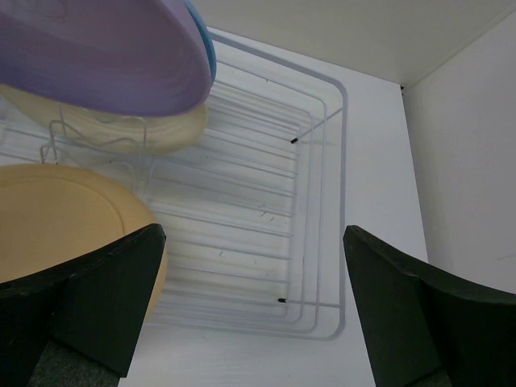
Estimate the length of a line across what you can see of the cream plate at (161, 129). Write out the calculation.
Actual span ≈ 17.9 cm
Opposite edges: (25, 115), (203, 132)
Span in the image = √((203 − 25)² + (132 − 115)²) = 179 px
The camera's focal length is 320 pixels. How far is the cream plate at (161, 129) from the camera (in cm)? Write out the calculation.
Distance = focal length × actual span ÷ span in the image = 320 × 17.9 ÷ 179 = 32.0 cm
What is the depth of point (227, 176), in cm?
43.2
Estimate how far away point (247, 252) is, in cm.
40.9
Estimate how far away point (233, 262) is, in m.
0.400
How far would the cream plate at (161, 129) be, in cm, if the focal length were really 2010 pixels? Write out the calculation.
Distance = focal length × actual span ÷ span in the image = 2010 × 17.9 ÷ 179 = 201.0 cm
